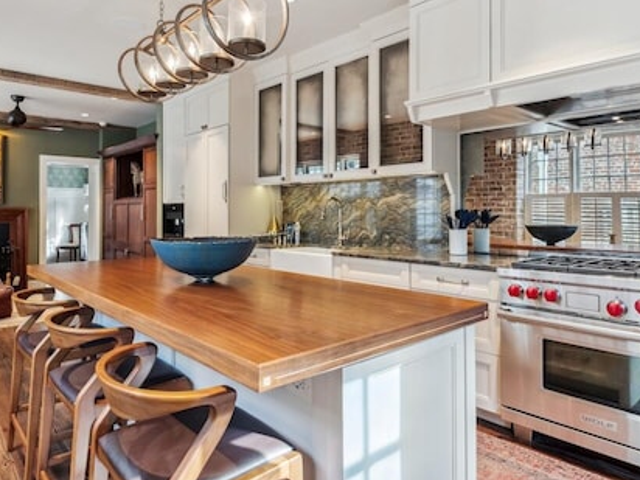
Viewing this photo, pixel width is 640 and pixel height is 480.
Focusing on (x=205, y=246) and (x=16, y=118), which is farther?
(x=16, y=118)

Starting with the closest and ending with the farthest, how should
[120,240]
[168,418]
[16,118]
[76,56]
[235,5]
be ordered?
[168,418]
[235,5]
[76,56]
[16,118]
[120,240]

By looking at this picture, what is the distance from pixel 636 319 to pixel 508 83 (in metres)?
1.26

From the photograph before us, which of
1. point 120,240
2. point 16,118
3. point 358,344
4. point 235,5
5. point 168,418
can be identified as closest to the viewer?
point 358,344

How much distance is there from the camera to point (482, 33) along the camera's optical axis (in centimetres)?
255

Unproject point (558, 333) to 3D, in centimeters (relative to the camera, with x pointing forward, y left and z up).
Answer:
(240, -114, -44)

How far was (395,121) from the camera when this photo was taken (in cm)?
340

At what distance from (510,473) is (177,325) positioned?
1832mm

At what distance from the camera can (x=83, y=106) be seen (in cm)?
594

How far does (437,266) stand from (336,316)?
1599mm

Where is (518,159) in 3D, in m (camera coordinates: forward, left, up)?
(3.11, -1.27, 0.53)

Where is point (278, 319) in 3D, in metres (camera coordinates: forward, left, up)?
(1.31, 0.12, -0.21)

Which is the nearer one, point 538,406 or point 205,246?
point 205,246

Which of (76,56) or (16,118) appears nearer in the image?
(76,56)

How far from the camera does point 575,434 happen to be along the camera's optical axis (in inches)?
94.3

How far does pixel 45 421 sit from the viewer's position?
1.82m

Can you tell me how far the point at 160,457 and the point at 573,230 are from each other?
2.61 m

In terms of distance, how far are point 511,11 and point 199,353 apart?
2.36 metres

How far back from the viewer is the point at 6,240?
660 centimetres

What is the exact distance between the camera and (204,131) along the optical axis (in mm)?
4587

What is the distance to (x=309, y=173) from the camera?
13.1 ft

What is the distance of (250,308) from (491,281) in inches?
64.1

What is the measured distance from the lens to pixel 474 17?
2584 mm
